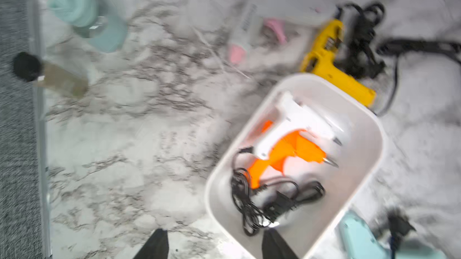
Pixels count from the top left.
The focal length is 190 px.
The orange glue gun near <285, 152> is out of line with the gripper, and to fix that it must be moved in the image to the left.
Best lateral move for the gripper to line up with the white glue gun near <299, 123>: right.
